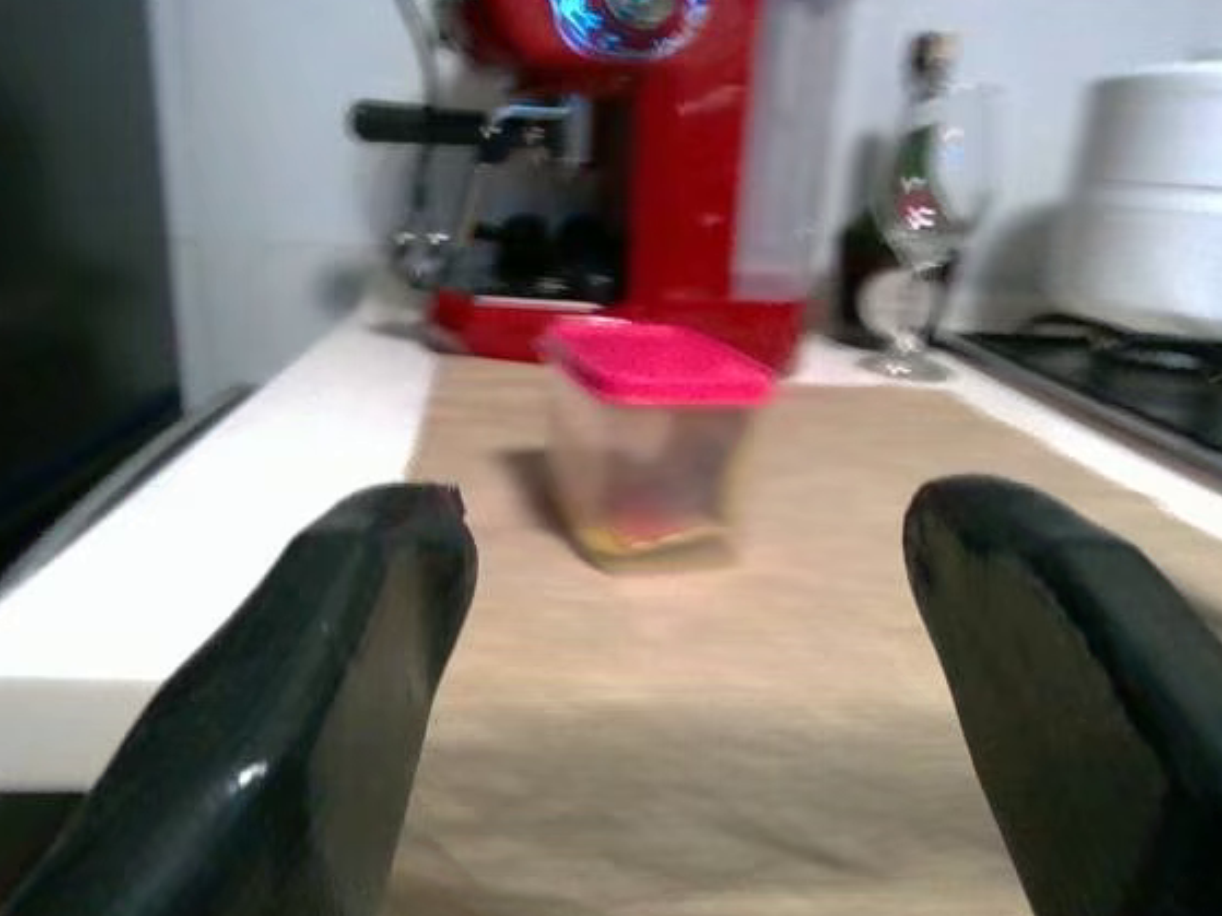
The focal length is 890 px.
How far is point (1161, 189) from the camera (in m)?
0.57
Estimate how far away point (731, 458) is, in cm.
28.3
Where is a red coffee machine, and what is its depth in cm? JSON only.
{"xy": [661, 38], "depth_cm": 50.2}
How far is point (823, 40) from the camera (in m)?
0.53
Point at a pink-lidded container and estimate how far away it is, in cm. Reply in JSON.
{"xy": [654, 401], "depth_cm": 26.7}
